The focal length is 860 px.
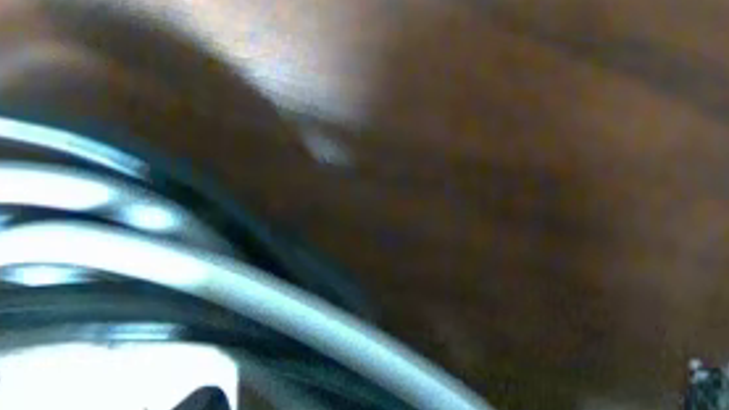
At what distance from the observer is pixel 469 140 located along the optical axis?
0.093 meters

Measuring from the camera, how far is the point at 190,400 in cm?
9.3

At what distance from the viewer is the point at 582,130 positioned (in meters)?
0.091

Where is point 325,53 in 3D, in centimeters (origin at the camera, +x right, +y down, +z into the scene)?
(-0.4, -1.7, 9.3)

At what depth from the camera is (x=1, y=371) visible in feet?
0.354

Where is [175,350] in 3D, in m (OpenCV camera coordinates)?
(-0.022, 0.017, 0.102)

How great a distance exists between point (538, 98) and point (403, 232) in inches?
0.83

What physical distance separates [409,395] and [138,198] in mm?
34

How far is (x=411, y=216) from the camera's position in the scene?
0.315ft

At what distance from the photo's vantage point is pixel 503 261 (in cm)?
9.5

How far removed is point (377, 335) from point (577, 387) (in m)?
0.026

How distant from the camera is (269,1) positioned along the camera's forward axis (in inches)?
3.66

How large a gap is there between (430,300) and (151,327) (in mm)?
30

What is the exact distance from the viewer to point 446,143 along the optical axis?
0.093 metres

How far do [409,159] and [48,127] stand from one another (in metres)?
0.038

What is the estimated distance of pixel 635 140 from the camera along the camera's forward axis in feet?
0.296

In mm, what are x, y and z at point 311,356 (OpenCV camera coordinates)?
(-5, 15, 89)

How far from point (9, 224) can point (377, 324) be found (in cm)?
4.0
